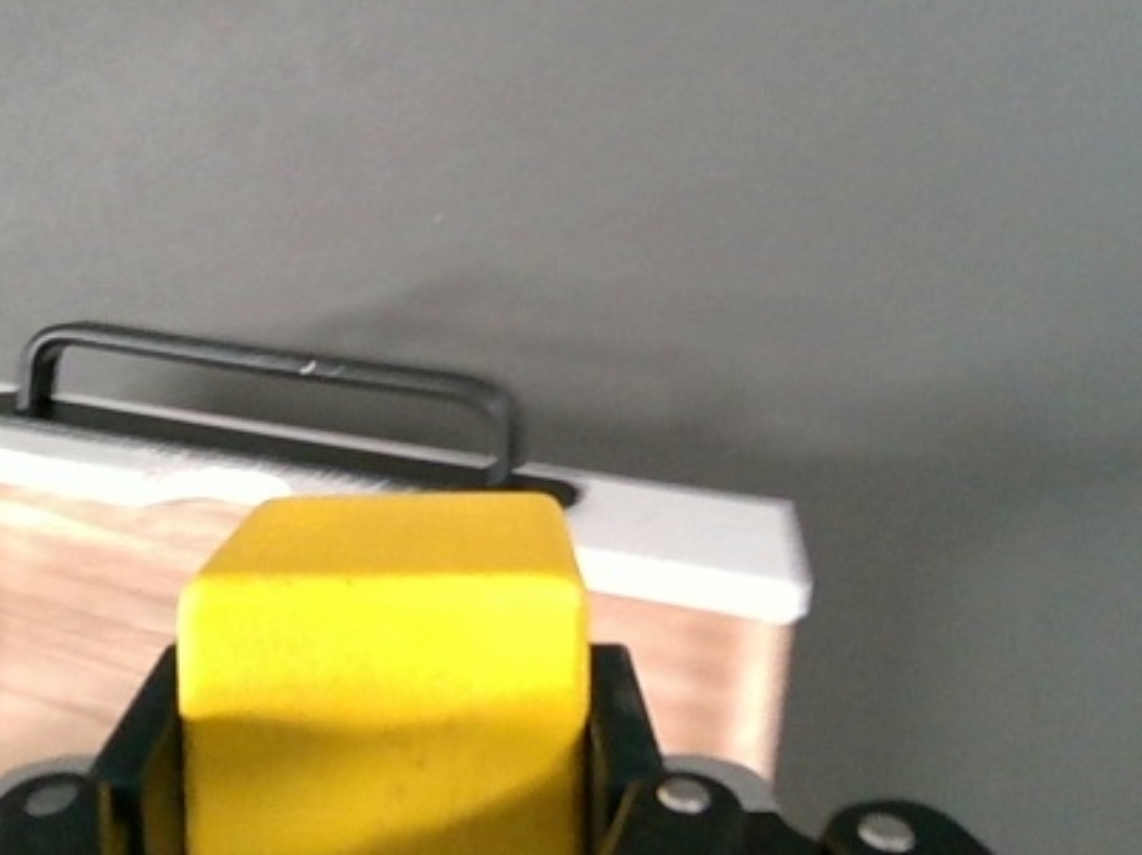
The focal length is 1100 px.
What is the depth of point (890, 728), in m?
0.450
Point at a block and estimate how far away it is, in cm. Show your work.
Location: (384, 649)
Endpoints: (186, 731), (583, 731)
Apparent size = 583 - 186 = 397 px
True size ≈ 4.8 cm
Depth = focal length * true size / apparent size = 1100 * 4.8 / 397 = 13.3 cm
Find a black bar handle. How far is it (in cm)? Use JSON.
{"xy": [35, 379], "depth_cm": 35.1}
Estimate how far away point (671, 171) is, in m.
0.432
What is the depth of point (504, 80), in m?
0.439
